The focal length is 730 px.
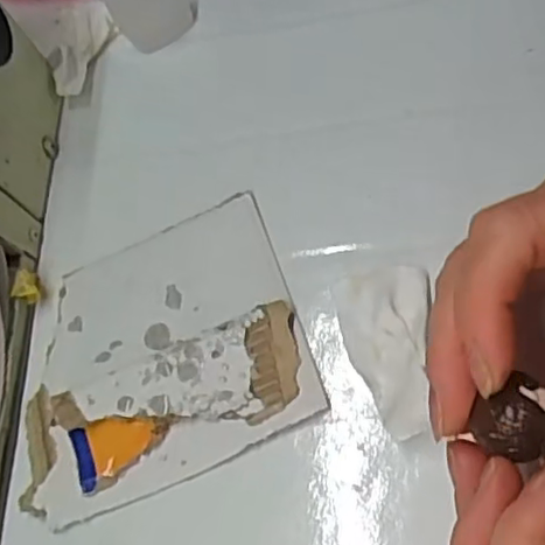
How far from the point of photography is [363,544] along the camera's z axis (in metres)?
0.25

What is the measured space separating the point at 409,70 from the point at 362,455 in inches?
6.77

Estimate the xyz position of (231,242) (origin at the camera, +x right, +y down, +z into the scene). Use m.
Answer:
(-0.017, -0.013, 0.311)

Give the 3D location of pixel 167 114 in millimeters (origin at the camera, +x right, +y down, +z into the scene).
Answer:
(-49, -75, 352)

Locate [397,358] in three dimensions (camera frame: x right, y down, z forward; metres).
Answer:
(0.047, 0.032, 0.268)

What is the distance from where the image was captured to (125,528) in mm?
275

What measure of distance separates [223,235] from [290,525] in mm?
121

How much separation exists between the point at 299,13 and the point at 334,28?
0.02m

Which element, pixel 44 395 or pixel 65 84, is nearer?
pixel 44 395

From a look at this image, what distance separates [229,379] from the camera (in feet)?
0.92

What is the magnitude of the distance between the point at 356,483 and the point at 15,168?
0.642 ft

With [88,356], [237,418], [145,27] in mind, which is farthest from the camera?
[145,27]

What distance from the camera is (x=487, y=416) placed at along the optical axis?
0.20m

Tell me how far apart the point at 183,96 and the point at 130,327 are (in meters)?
0.12

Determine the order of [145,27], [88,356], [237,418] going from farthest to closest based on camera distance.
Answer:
1. [145,27]
2. [88,356]
3. [237,418]

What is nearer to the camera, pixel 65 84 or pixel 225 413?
pixel 225 413

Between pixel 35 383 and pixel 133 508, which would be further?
pixel 35 383

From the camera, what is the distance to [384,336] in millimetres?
274

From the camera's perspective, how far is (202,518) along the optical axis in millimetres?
270

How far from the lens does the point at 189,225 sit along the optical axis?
0.32m

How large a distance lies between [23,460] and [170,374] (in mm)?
66

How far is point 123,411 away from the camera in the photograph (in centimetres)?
28.3

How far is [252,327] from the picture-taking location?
285 mm
